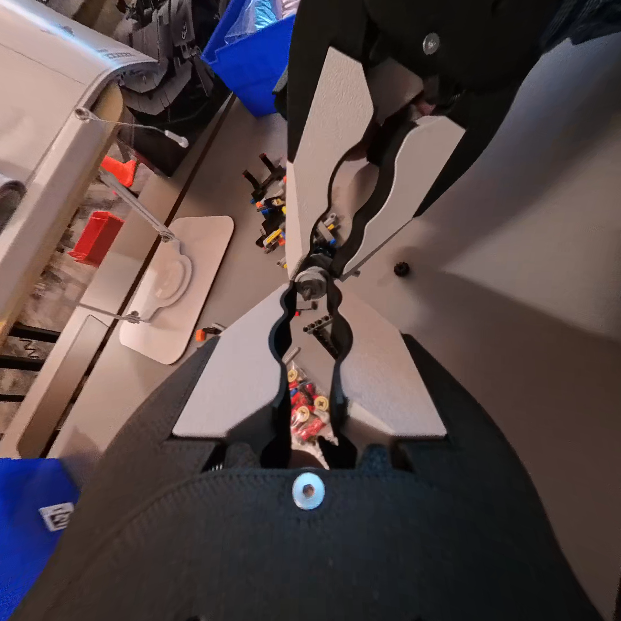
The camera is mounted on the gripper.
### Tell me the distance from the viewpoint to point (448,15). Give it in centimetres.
9.0 cm

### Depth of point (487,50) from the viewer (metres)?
0.095 m

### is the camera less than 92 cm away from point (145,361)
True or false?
True

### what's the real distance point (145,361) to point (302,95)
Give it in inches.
15.2 in

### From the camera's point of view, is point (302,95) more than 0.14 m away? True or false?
False

